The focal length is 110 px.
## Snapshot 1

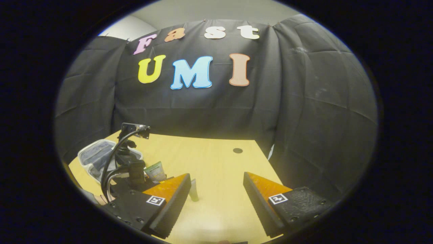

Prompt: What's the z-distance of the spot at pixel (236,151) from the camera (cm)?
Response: ~56.0 cm

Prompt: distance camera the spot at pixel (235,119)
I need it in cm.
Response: ~80.3 cm

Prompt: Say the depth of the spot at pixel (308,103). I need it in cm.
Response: ~45.9 cm

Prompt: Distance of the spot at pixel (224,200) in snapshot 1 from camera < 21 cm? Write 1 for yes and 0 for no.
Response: 0

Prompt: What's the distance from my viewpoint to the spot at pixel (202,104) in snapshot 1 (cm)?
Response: ~80.1 cm

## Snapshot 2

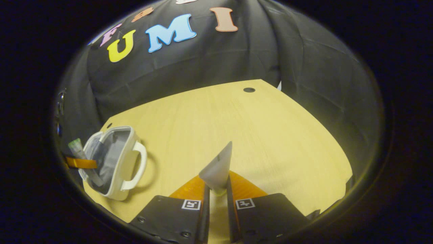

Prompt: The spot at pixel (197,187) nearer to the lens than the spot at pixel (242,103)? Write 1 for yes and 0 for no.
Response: 1

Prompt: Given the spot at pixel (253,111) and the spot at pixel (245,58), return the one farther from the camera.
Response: the spot at pixel (245,58)

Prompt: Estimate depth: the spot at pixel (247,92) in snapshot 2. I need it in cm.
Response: ~45.1 cm

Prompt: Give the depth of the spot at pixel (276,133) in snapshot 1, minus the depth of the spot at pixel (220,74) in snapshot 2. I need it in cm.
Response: 12.6 cm

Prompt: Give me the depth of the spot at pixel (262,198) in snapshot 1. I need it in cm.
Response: ~7.2 cm

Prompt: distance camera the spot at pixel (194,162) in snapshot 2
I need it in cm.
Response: ~22.7 cm

